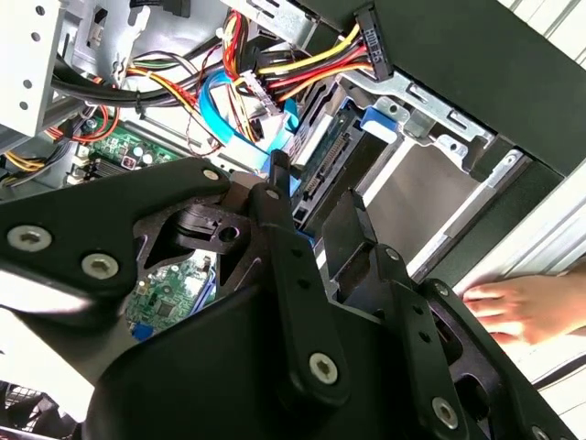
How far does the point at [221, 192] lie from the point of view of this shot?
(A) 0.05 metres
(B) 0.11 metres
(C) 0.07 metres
(B) 0.11 metres

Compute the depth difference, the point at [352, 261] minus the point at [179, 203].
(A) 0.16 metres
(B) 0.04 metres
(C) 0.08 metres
(B) 0.04 metres

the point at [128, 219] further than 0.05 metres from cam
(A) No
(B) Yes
(B) Yes

